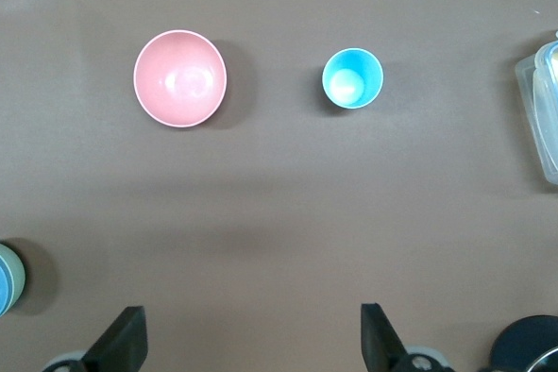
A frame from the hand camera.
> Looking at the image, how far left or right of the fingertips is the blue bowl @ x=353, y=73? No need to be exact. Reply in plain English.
The horizontal offset in the image from the tool tip to the blue bowl @ x=353, y=73 is 12 cm to the right.
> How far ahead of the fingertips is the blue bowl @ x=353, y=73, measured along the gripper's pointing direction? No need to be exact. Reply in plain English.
The approach depth from the fingertips to the blue bowl @ x=353, y=73 is about 40 cm.
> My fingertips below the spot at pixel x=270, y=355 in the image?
No.
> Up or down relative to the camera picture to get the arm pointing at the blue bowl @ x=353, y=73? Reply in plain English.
For the jaws to point directly at the blue bowl @ x=353, y=73, the camera frame direction is up.
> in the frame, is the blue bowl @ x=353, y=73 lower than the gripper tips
No.
